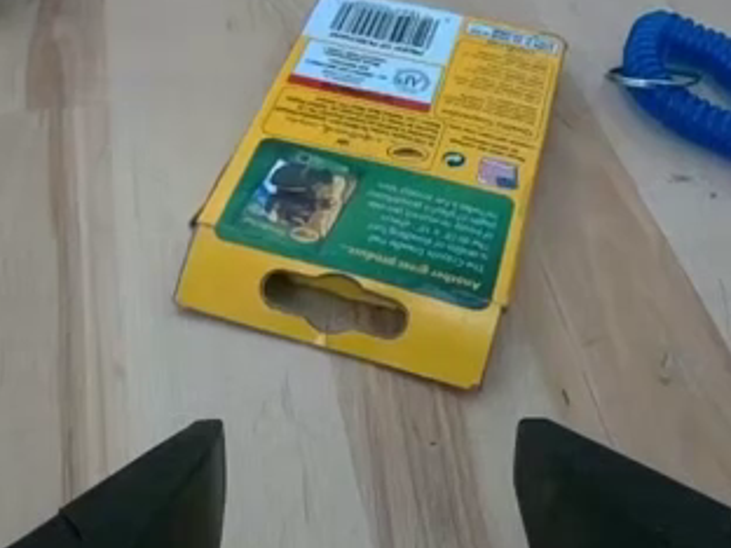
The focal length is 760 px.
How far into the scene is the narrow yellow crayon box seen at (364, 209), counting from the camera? 17.2 cm.
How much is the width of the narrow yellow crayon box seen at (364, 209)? 6.9 cm.
